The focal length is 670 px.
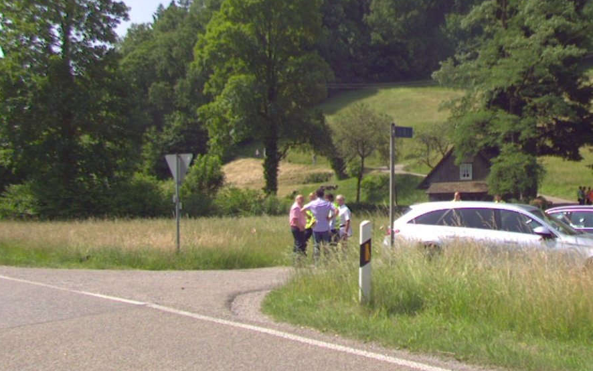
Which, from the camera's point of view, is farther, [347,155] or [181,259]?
[347,155]

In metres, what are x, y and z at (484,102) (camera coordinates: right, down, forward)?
(12.20, -5.19, 41.97)

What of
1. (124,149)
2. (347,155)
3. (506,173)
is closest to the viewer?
(506,173)

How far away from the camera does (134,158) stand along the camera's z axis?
47725 millimetres

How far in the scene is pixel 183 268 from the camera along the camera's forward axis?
13670mm

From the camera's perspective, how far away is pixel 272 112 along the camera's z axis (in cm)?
5074

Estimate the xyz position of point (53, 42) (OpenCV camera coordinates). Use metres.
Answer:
(-15.55, -9.09, 46.02)

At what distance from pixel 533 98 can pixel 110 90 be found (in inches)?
1090

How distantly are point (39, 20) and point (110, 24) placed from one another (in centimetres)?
603

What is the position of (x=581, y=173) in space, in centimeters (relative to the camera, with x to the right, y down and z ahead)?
(2508, -98, 5598)

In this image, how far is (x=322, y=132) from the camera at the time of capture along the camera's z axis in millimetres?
53239

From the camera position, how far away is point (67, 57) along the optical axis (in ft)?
141

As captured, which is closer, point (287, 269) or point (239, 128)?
point (287, 269)

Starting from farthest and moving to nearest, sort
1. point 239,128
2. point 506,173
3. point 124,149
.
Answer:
point 239,128, point 124,149, point 506,173

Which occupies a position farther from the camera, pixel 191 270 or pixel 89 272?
pixel 191 270

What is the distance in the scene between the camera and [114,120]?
4524 centimetres

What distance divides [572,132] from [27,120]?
36.7m

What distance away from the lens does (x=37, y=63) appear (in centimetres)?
4310

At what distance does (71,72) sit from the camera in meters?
44.2

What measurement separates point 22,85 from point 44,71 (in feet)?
10.0

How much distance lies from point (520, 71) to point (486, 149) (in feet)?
29.3

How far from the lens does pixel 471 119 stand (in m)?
41.2

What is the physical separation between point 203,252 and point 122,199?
28.9m
